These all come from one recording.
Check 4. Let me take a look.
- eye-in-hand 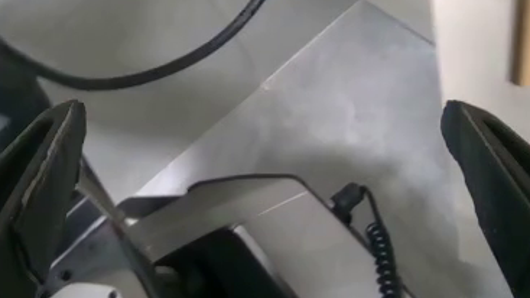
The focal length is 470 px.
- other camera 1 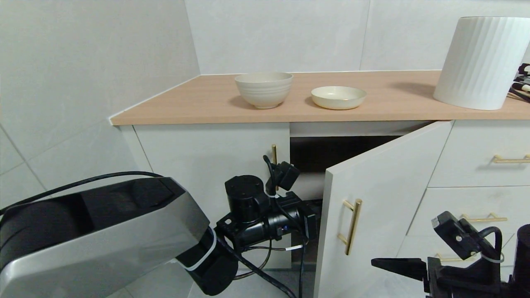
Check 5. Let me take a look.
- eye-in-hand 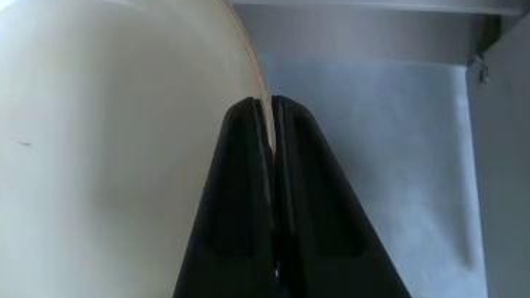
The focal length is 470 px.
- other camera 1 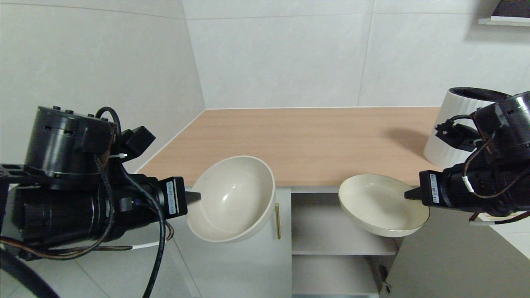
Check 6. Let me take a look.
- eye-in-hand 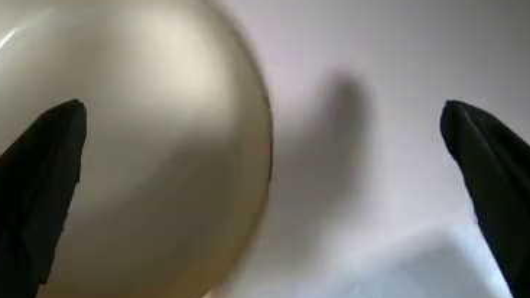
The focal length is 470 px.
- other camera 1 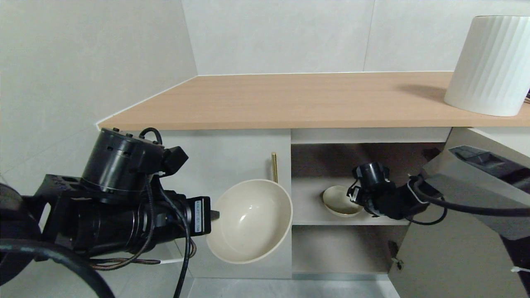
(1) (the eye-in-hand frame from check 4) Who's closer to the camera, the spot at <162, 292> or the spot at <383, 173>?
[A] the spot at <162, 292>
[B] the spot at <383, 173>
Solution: [A]
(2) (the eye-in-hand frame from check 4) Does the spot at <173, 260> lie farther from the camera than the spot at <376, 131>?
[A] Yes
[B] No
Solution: [B]
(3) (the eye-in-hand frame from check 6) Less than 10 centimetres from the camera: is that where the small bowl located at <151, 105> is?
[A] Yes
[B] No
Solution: [B]
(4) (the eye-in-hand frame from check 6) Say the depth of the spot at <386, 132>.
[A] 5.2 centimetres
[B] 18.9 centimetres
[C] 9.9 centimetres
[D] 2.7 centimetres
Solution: [B]
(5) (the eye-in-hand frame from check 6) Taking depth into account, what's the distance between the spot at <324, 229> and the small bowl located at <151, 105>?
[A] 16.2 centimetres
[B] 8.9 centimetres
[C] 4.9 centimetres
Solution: [B]
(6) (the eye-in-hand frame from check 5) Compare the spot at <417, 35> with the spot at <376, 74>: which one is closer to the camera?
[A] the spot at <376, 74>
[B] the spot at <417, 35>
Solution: [B]
